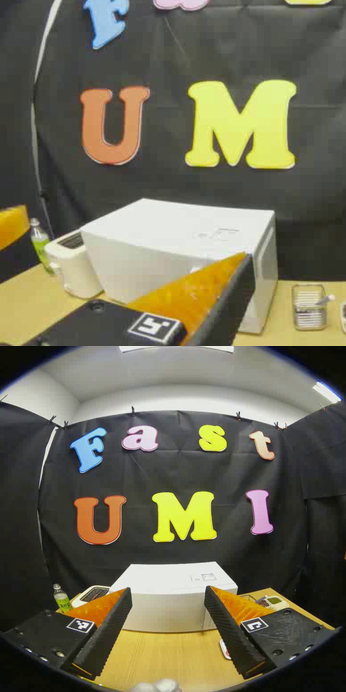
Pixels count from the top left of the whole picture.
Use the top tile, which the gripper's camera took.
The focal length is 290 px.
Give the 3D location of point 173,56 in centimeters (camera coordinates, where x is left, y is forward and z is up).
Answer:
(2.9, 91.5, 43.4)

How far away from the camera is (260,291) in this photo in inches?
21.48

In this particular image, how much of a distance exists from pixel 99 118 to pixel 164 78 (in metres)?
0.325

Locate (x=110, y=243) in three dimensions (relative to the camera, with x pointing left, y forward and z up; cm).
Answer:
(15.8, 63.3, -17.6)

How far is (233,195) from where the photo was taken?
907 mm

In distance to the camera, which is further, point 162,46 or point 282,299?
point 162,46

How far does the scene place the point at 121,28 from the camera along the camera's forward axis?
992mm

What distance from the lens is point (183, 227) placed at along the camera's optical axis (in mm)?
675

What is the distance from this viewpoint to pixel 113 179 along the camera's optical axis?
1103 millimetres

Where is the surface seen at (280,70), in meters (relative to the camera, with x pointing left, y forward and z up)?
(-0.313, 0.789, 0.361)

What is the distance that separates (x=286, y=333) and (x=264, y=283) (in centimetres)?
14.8

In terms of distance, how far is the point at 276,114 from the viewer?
81.3cm

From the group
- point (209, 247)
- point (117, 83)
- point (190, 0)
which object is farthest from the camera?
point (117, 83)

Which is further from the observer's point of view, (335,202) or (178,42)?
(178,42)

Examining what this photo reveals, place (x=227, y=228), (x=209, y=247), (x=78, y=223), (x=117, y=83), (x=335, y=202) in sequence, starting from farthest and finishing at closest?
(x=78, y=223) → (x=117, y=83) → (x=335, y=202) → (x=227, y=228) → (x=209, y=247)

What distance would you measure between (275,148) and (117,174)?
60.1cm

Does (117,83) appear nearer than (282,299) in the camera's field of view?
No

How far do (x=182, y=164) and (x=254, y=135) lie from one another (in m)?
0.264

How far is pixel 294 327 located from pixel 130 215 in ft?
1.689

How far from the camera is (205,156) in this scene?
925mm

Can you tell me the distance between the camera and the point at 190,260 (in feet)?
1.754

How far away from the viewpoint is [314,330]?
0.501m

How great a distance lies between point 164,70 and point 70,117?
0.488 m
